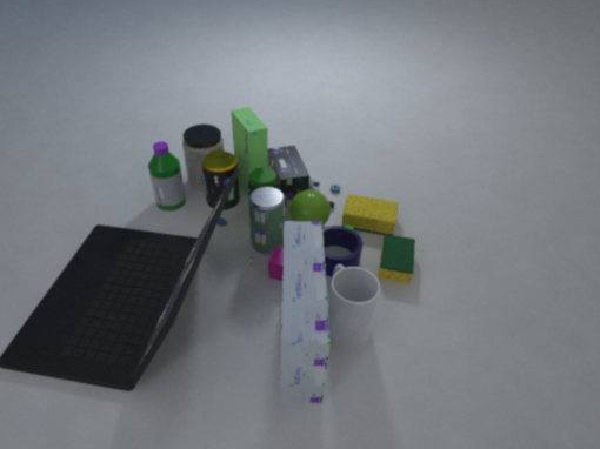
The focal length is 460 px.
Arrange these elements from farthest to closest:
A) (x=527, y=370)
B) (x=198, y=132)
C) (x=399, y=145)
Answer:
(x=399, y=145), (x=198, y=132), (x=527, y=370)

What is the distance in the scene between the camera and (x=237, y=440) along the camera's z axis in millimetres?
633

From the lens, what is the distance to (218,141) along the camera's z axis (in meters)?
0.98

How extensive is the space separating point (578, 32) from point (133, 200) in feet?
6.13

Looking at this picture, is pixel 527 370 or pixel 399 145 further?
pixel 399 145

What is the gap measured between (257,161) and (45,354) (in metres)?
0.52

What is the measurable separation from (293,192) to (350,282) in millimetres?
299

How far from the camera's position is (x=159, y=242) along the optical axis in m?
0.90

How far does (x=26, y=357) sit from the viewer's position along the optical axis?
0.70 metres

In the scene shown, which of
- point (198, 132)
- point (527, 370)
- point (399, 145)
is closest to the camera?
point (527, 370)

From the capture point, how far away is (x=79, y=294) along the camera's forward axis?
79.5cm

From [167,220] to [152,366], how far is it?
0.35 m

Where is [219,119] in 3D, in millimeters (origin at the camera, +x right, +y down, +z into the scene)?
(-228, -297, 1290)

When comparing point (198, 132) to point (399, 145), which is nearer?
point (198, 132)

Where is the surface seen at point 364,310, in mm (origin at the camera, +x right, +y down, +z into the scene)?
(95, 129, 693)

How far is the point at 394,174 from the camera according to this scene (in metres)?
1.12

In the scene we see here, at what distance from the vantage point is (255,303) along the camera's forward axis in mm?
810

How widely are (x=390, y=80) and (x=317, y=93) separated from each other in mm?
261

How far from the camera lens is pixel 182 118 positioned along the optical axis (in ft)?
4.23

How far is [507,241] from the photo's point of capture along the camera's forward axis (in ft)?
3.13

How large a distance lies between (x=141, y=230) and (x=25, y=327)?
0.27 m

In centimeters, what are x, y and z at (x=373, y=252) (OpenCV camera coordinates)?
(14.4, 5.4, 91.7)
